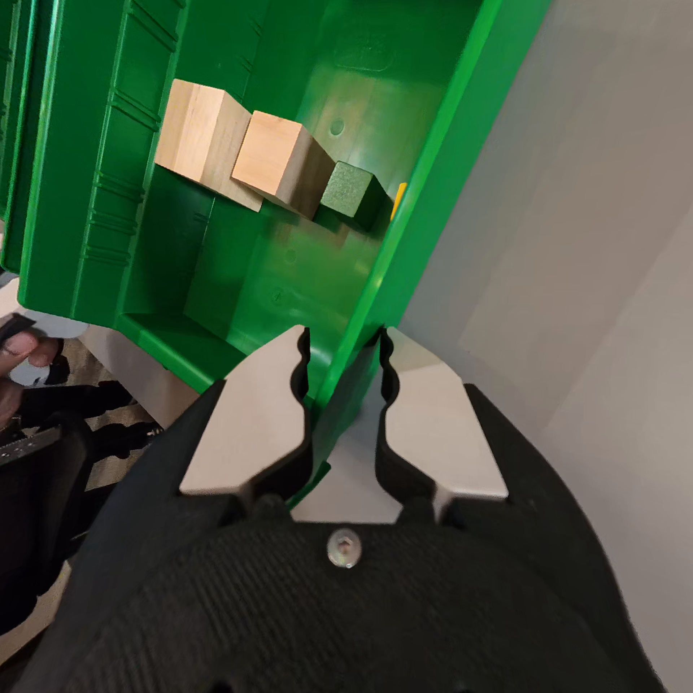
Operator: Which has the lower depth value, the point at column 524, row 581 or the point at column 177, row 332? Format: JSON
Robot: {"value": "point at column 524, row 581"}
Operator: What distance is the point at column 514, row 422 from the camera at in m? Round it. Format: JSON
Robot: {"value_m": 0.16}
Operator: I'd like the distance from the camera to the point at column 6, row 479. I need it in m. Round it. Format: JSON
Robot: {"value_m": 0.32}
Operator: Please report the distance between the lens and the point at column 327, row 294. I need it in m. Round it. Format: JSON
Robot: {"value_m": 0.20}
